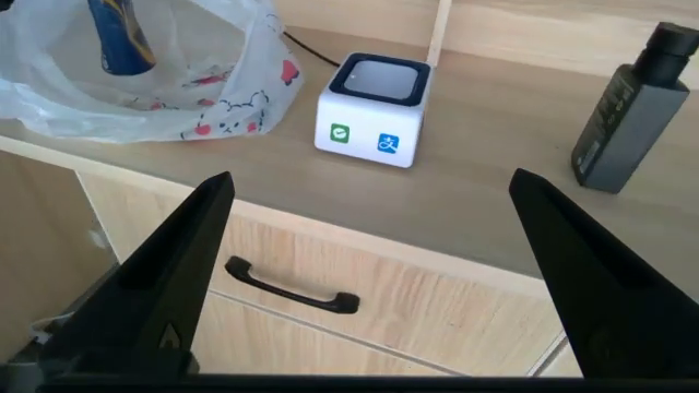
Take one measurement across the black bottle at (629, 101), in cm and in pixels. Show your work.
Real span ≈ 5.9 cm
Edges: (607, 85), (665, 126)
Apparent span = √((665 − 607)² + (126 − 85)²) = 71 px
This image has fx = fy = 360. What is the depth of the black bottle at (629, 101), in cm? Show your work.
Distance from the camera = focal length × real span / apparent span = 360 × 5.9 / 71 = 29.9 cm
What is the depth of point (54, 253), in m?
1.143
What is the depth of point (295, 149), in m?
0.355
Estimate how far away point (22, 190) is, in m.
1.005
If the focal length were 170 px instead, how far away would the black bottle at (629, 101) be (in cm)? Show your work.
Distance from the camera = focal length × real span / apparent span = 170 × 5.9 / 71 = 14.1 cm
